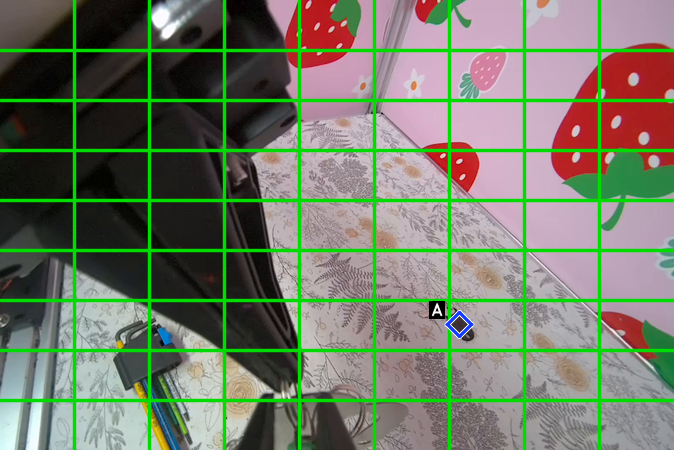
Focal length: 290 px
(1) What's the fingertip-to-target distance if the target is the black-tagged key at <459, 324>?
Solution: About 386 millimetres.
